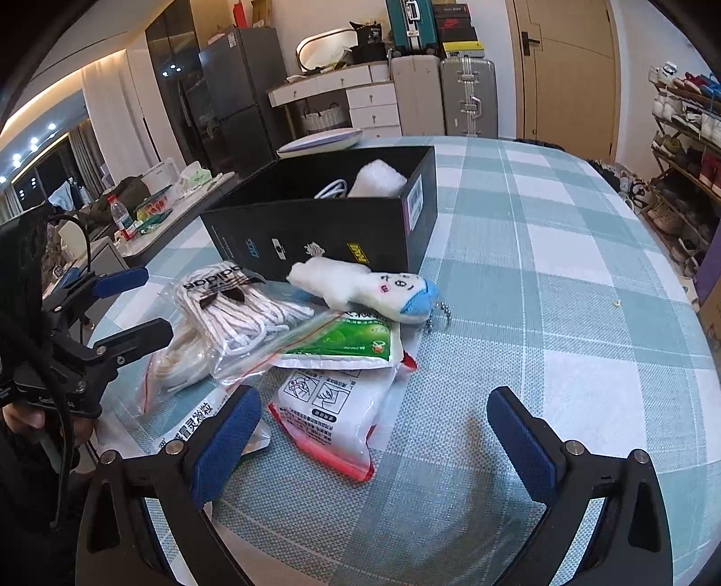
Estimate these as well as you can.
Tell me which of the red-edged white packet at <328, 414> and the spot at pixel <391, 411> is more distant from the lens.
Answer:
spot at pixel <391, 411>
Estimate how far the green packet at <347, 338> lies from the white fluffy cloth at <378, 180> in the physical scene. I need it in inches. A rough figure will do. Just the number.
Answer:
3
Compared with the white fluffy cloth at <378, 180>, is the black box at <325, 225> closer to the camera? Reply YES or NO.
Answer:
NO
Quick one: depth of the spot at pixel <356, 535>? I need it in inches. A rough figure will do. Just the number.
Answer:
4
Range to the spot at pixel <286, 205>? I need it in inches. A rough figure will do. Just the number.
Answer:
6
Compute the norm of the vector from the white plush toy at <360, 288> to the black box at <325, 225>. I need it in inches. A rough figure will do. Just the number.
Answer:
2
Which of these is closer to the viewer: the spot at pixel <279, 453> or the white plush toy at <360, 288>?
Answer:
spot at pixel <279, 453>
